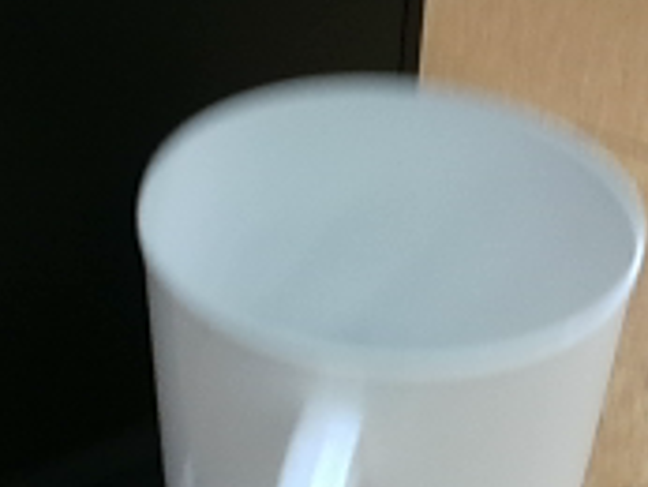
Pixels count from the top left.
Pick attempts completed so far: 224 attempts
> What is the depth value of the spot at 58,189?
205 millimetres
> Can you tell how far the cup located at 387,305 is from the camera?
208 millimetres
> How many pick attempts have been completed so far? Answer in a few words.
224 attempts
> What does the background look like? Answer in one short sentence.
It is very dark on the left, with a tan, wood-like surface on the right.
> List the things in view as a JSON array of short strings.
["white mug with a handle", "dark area or panel", "tan wood-like surface"]
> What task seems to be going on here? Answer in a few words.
Possibly reaching for a mug
